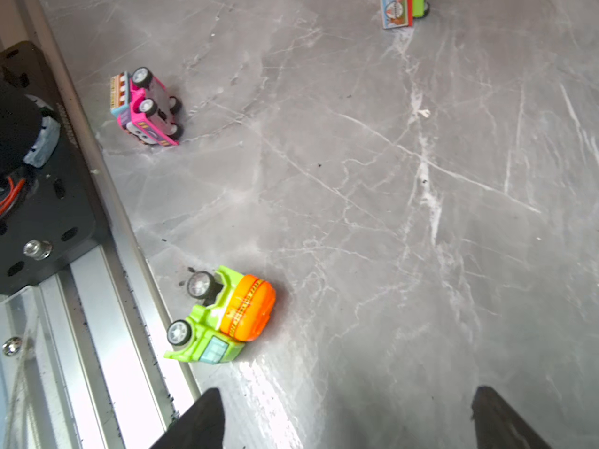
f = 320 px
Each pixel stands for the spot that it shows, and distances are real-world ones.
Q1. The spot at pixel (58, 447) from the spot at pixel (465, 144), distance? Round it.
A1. ~11 in

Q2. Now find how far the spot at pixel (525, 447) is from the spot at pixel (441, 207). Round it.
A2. ~5 in

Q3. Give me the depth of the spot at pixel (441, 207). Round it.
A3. ~7 in

